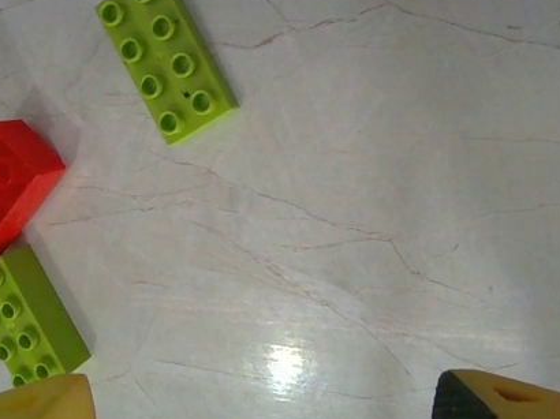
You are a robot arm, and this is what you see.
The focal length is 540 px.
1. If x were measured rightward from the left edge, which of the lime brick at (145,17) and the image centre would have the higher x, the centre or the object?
the centre
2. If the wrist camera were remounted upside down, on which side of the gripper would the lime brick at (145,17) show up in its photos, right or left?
right
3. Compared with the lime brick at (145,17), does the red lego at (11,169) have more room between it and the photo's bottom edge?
no
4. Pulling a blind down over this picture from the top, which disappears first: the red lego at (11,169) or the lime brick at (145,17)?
the lime brick
